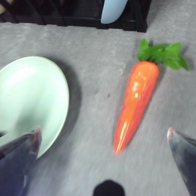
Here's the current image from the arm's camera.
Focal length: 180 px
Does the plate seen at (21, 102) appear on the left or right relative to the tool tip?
Confirmed: left.

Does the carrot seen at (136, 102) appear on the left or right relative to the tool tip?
Confirmed: right.

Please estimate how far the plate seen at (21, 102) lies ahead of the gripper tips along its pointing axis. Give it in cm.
Estimated 21.6cm.

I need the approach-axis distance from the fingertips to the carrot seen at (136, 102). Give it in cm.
12.2cm ahead.

